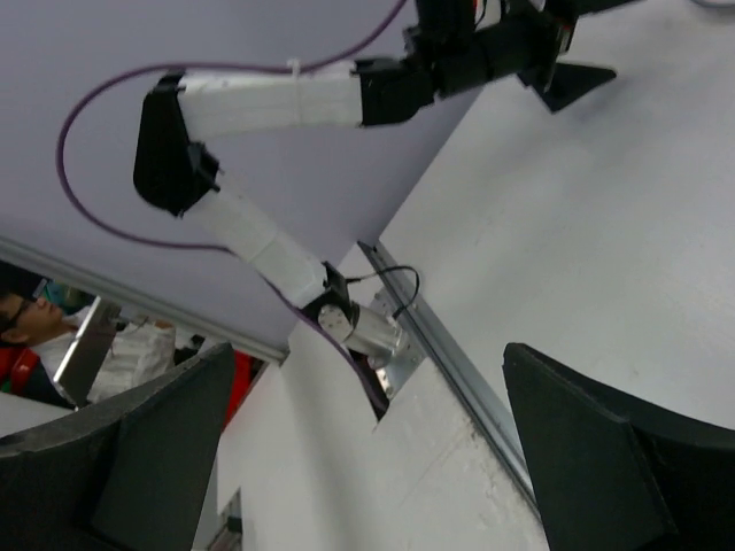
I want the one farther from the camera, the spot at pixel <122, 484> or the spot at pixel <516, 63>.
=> The spot at pixel <516, 63>
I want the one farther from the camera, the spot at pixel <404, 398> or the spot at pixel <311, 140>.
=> The spot at pixel <311, 140>
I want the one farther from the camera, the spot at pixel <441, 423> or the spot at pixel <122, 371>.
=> The spot at pixel <122, 371>
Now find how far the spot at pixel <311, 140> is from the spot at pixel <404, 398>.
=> 48.1 centimetres
